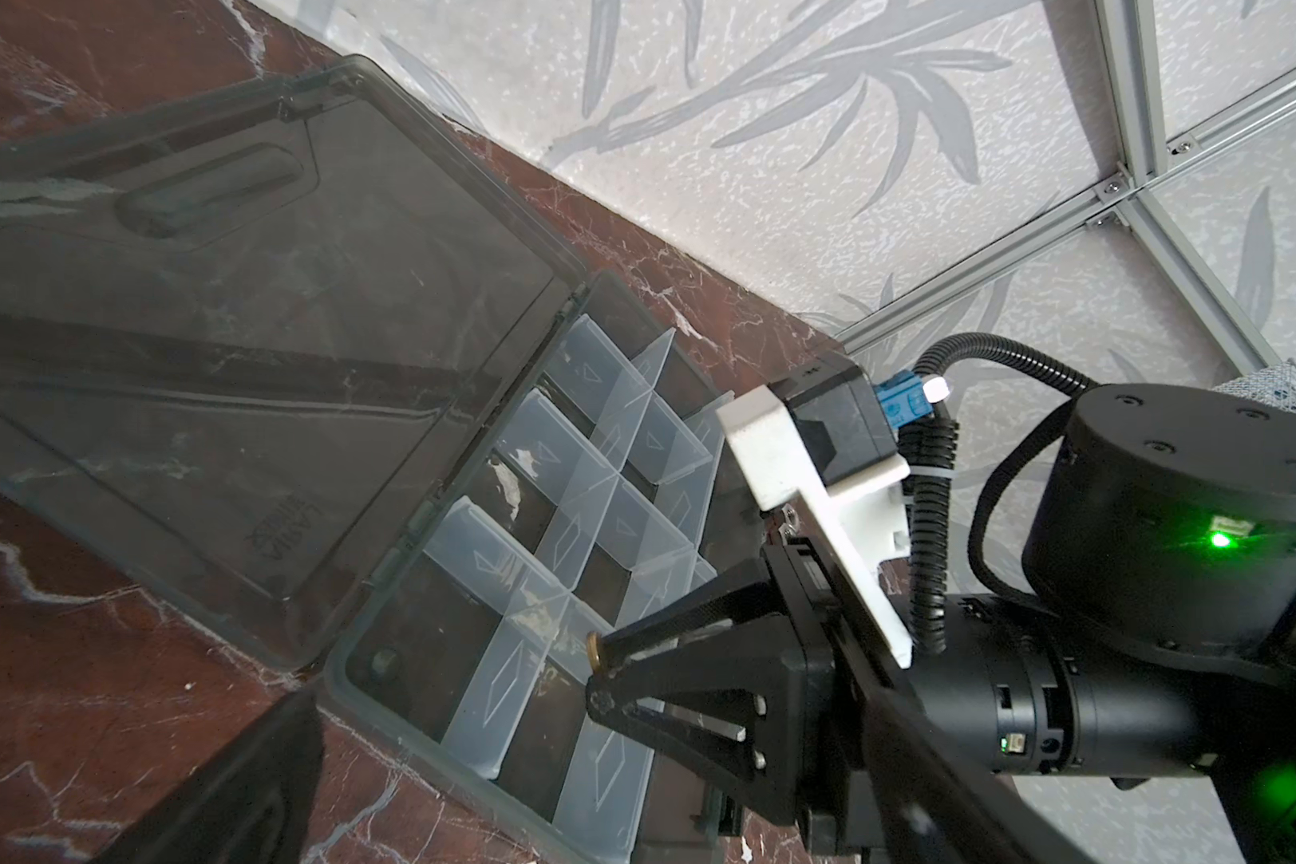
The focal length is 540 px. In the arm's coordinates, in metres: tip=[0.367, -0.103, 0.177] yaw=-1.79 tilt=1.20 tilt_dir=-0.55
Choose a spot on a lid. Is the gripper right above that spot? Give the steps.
Lid: at (204, 315)
Where the gripper would land: (300, 783)
Offset right in the picture ≈ -0.089 m
Offset up in the picture ≈ 0.162 m
Picture right, in the arm's axes = (cos(yaw), sin(yaw)) = (cos(-1.79), sin(-1.79)) = (-0.217, -0.976)
Picture up, in the arm's axes = (-sin(yaw), cos(yaw)) = (0.976, -0.217)
Move = offset right × picture right + offset up × picture up = -0.089 × (-0.217, -0.976) + 0.162 × (0.976, -0.217) = (0.177, 0.052) m
Goal = tip + move = (0.367, -0.103) + (0.177, 0.052) = (0.544, -0.051) m
Distance to move = √(0.177² + 0.052²) = 0.184 m
Lined up (within 0.02 m)? 0.184 ≥ 0.02, so no
